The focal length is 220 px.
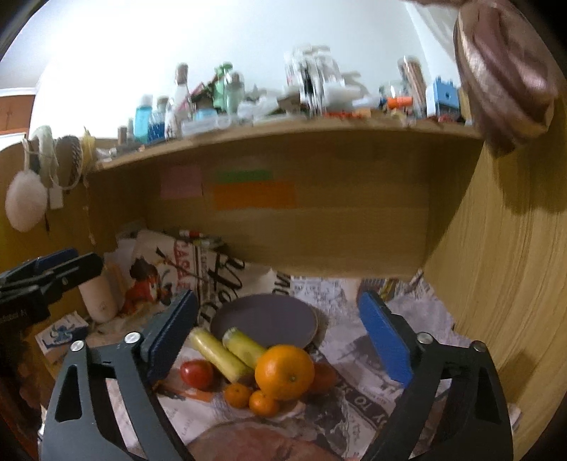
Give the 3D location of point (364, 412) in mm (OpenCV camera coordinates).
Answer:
(102, 210, 181)

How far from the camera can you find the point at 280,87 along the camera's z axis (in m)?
0.43

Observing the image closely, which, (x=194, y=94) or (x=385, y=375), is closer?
(x=385, y=375)

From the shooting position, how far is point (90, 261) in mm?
120

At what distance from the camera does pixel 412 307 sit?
403 mm

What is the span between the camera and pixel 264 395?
0.20 metres

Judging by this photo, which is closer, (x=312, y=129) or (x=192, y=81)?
(x=312, y=129)

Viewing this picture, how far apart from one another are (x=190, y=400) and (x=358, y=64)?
28.04 inches

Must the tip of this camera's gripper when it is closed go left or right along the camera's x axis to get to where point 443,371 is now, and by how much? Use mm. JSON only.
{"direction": "right", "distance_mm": 54}

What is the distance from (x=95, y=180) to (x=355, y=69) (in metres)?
0.68

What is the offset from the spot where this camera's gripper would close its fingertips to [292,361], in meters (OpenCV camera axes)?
(0.014, 0.095, 0.072)

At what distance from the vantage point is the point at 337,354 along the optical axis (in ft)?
1.00

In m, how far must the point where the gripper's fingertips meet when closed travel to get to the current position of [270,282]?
0.38

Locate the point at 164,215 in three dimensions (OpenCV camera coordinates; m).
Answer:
(-0.329, -0.056, 0.578)

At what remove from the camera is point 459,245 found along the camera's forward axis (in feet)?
0.92

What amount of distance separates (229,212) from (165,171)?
232 mm

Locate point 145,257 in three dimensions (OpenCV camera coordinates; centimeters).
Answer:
(-31.5, 5.3, 45.0)

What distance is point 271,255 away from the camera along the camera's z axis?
534 millimetres

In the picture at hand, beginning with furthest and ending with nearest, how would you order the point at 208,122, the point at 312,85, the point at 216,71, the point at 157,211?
the point at 157,211 > the point at 216,71 > the point at 208,122 > the point at 312,85

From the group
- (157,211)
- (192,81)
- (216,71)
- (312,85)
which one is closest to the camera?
(312,85)

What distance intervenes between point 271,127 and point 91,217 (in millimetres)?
478

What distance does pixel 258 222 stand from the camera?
520 millimetres

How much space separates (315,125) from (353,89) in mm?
147

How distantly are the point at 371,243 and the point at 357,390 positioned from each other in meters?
0.33

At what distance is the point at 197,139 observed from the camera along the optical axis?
0.27 m

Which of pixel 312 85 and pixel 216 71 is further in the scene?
pixel 216 71

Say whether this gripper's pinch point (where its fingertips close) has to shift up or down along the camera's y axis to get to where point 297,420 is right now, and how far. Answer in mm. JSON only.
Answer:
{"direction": "down", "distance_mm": 180}
